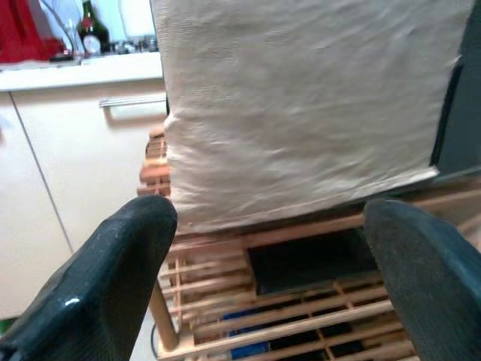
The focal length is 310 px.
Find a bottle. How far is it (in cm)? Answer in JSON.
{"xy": [92, 31], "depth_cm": 96.9}
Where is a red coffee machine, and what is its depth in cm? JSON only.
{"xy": [27, 39], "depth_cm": 90.0}
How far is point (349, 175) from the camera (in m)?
0.376
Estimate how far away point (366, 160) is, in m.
0.371
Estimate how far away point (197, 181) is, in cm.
34.4
